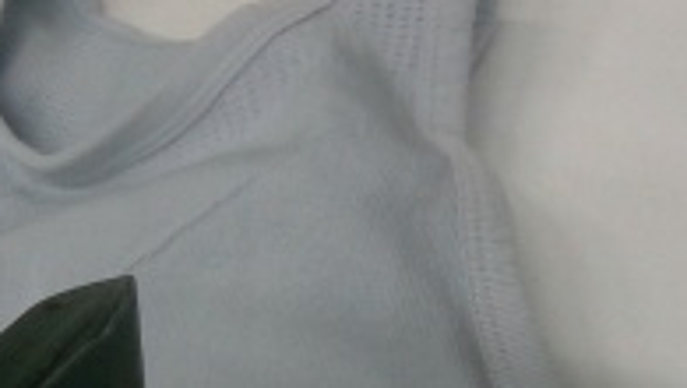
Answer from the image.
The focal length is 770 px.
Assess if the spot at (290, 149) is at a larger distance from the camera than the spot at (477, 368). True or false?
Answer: True
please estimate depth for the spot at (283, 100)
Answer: 21.3 centimeters
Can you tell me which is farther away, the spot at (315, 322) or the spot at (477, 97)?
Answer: The spot at (477, 97)
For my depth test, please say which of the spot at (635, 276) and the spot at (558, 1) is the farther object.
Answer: The spot at (558, 1)
